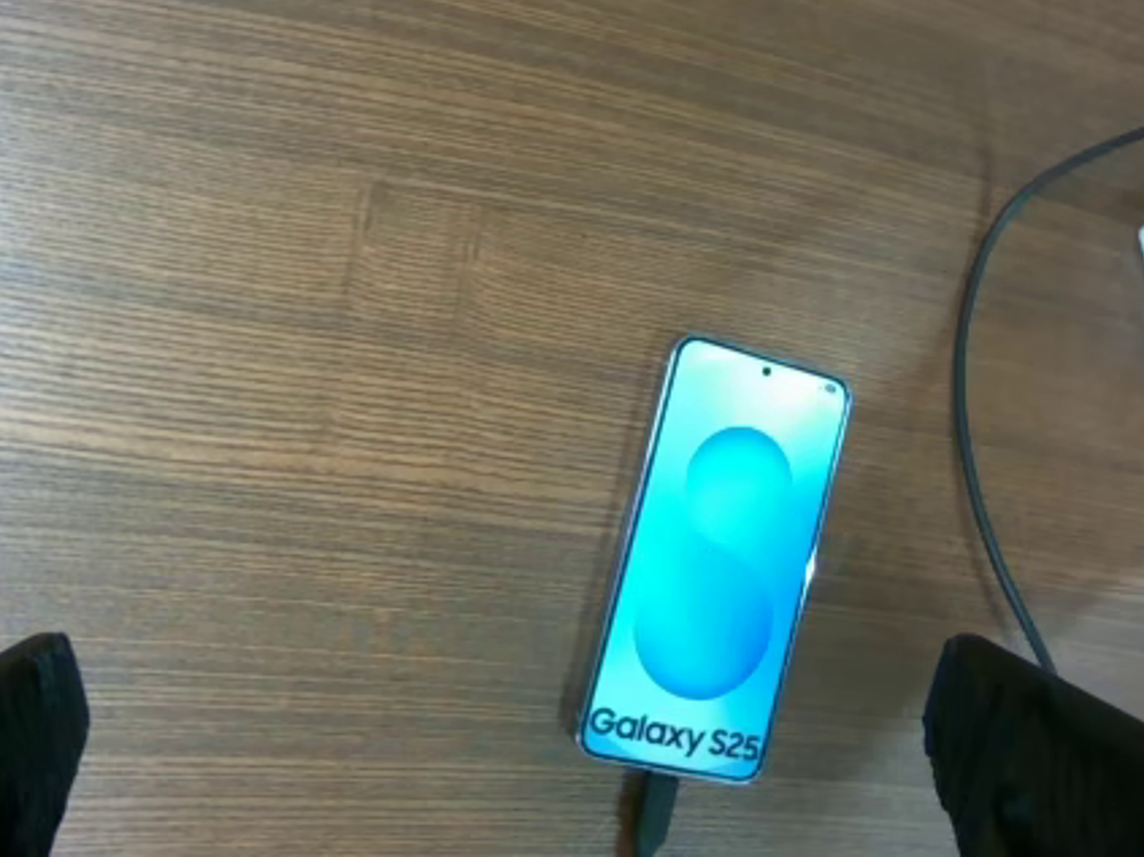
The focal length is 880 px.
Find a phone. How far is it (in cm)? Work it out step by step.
Position in the image: (720, 542)
Edges: (665, 769), (768, 357)
Size in pixels = √((768 - 665)² + (769 - 357)²) = 425 px
True size ≈ 14.5 cm
Depth = focal length · true size / size in pixels = 880 · 14.5 / 425 = 30.0 cm
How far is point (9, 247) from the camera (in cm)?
25.3
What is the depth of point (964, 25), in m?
0.339
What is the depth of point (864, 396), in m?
0.326
